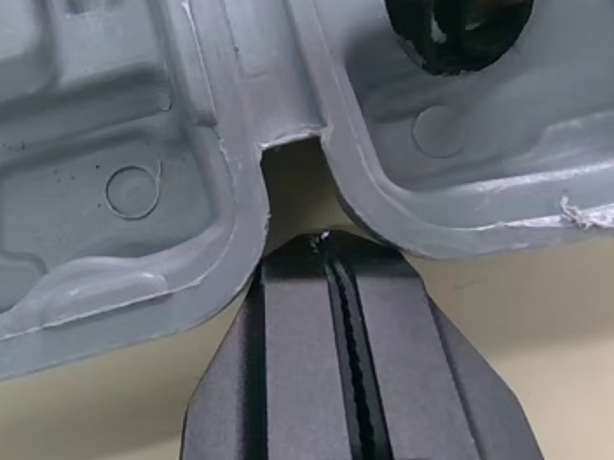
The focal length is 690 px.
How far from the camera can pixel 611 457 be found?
0.100 metres

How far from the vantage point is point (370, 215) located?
85 mm

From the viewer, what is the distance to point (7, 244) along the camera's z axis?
0.095 metres

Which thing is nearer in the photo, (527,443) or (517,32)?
(527,443)

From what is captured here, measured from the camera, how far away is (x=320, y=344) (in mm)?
72

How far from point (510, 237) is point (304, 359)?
0.032 m

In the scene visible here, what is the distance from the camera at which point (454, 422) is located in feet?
0.216

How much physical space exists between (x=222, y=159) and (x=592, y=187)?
0.047 m

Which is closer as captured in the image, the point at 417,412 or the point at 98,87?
the point at 417,412

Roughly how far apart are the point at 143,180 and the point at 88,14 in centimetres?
2.5

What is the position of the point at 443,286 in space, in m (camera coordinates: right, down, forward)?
(0.020, 0.008, 0.102)

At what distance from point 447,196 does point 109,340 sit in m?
0.046

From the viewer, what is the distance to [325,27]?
90 millimetres

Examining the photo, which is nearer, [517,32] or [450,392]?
[450,392]

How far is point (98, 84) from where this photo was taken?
0.093 meters

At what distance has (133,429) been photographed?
0.316ft

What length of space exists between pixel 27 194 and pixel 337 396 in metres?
0.056

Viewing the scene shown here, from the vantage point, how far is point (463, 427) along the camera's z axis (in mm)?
66

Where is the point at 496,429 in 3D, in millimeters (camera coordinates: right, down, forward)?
(18, 19, 67)

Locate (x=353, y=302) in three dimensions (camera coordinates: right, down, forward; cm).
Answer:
(0.5, 0.8, 8.0)

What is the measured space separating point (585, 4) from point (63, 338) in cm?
8.9
